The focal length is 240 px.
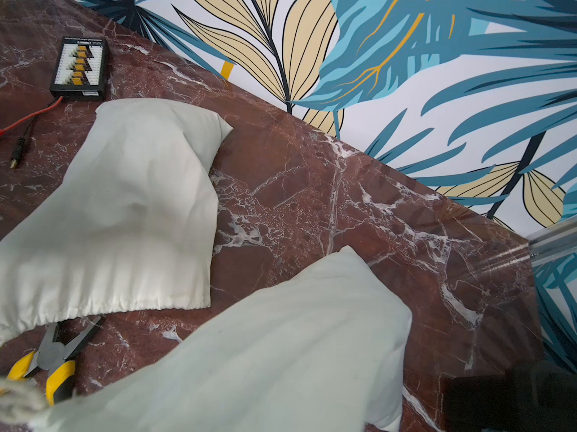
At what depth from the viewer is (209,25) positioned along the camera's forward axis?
434 millimetres

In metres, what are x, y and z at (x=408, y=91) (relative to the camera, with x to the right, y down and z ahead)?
(0.192, -0.186, 0.390)

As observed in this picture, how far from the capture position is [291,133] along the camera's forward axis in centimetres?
45.7

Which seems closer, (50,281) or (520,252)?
(50,281)

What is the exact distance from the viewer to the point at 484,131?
0.390 m

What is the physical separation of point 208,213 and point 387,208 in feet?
0.976

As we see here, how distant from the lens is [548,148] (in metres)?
0.372

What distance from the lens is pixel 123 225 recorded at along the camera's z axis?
24.1 cm

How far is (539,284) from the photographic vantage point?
1.542 feet

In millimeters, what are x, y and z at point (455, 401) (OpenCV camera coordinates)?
(187, 195, 279)

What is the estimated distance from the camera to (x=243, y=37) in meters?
0.426

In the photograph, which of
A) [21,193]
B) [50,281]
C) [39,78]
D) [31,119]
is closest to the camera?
[50,281]

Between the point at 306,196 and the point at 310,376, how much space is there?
0.264 meters

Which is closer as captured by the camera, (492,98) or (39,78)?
(492,98)

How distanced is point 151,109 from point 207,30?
0.260 metres

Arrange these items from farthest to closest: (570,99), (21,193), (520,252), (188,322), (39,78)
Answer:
(520,252) → (39,78) → (570,99) → (21,193) → (188,322)

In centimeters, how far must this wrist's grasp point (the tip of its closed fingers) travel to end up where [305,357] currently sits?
9.5

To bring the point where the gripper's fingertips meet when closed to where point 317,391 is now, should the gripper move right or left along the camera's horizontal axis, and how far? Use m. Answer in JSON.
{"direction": "right", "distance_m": 0.020}

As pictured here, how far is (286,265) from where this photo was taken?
1.090 ft

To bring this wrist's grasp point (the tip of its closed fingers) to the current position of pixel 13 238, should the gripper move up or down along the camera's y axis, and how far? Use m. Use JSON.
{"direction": "up", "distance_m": 0.032}

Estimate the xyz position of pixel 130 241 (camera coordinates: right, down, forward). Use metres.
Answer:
(-0.164, 0.024, 0.247)

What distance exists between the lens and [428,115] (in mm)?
403

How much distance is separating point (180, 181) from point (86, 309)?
0.147 metres

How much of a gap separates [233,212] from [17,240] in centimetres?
21.4

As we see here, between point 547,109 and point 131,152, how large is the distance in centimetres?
53.8

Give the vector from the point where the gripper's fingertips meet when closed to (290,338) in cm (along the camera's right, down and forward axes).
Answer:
(0.3, 4.0, 9.4)

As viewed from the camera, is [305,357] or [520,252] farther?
[520,252]
